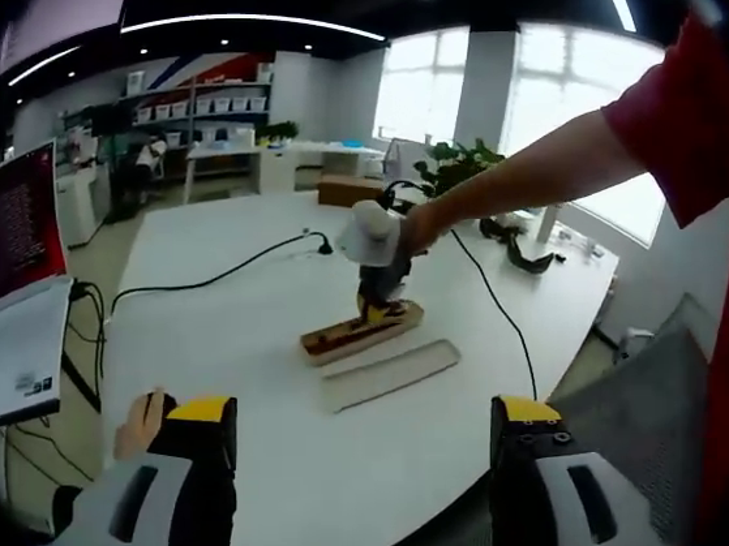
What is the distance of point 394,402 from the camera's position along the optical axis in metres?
0.354

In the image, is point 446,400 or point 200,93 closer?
point 446,400

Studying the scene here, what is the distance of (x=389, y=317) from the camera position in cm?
48.2

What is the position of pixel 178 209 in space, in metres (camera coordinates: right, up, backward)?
(-0.739, 0.251, -0.889)

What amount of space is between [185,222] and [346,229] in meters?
0.755

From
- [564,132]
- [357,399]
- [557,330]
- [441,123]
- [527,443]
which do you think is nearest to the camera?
[527,443]

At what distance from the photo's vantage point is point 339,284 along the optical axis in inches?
23.25

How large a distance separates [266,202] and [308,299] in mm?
643

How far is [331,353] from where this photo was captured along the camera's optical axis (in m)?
0.406

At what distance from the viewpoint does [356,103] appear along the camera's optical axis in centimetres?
459.7

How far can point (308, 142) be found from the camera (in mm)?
3553

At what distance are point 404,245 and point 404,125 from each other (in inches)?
157.60

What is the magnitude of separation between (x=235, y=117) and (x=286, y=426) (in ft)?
18.457

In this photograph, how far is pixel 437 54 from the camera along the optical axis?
9.109 ft

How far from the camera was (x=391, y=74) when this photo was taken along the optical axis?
3640 millimetres

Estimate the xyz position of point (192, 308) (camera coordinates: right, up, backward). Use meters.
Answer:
(-0.331, -0.067, -0.454)

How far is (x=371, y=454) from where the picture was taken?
28.1 centimetres

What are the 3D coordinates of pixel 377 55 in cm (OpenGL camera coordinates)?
(19.6, 390.2, -380.9)

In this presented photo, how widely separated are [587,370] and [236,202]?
7.479 feet

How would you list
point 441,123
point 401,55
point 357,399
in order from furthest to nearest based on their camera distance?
point 401,55 > point 441,123 > point 357,399

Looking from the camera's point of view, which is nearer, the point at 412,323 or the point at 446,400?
the point at 446,400

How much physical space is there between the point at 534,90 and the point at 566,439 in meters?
3.023

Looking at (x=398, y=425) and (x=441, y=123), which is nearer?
(x=398, y=425)
